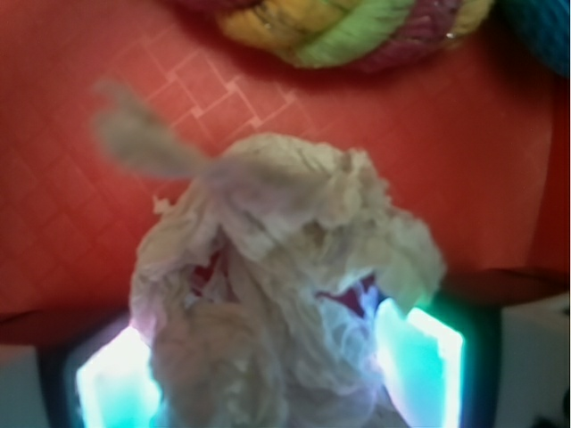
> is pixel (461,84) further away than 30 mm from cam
yep
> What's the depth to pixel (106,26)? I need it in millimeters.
It's about 66 mm away.
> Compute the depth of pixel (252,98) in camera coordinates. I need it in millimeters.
I'd estimate 72 mm.
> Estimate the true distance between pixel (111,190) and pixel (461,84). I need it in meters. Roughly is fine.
About 0.10 m, straight-line.
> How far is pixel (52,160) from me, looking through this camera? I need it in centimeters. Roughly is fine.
Approximately 7 cm.
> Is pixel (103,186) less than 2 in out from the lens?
nope
